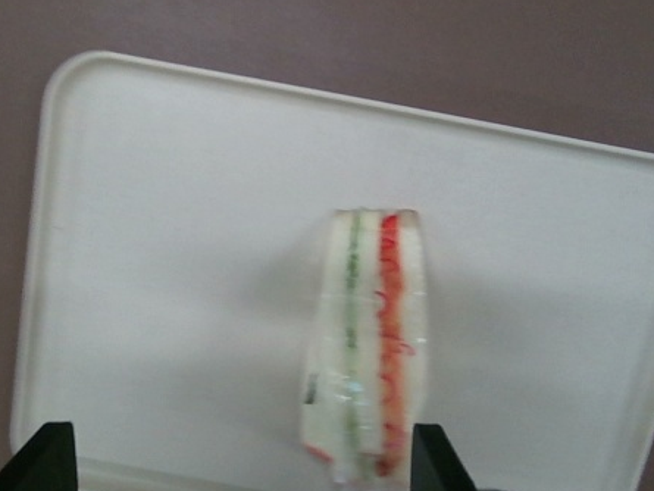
depth reading for pixel 450,122 ... 32.2 cm
sensor-to-pixel 149,13 distance ... 31.0 cm
measured depth of the sandwich seen at 372,344 ... 31.8 cm
camera range to pixel 394,238 ... 32.1 cm
depth reading for pixel 205,216 ... 32.8 cm
